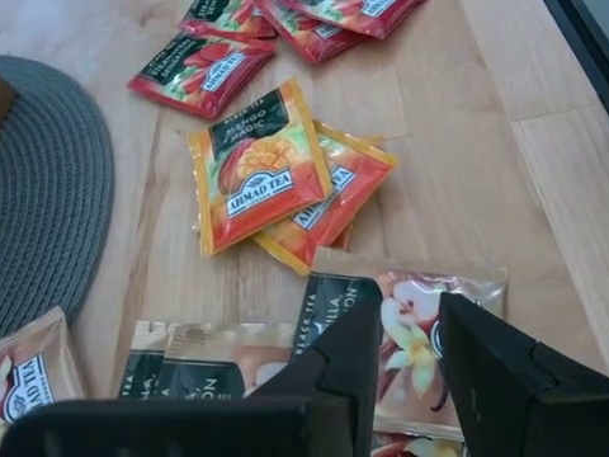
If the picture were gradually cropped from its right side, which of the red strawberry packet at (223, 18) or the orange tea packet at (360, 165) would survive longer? the red strawberry packet
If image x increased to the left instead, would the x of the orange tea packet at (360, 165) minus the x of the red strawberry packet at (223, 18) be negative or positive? negative
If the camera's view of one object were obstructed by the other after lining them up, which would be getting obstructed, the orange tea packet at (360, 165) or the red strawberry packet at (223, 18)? the red strawberry packet
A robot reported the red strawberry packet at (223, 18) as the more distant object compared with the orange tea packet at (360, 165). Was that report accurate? yes
